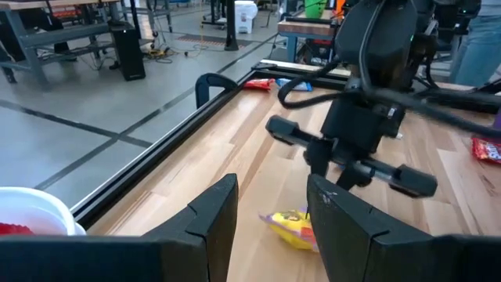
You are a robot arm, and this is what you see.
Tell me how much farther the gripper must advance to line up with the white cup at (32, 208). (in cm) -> 4.5 cm
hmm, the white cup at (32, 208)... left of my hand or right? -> Left
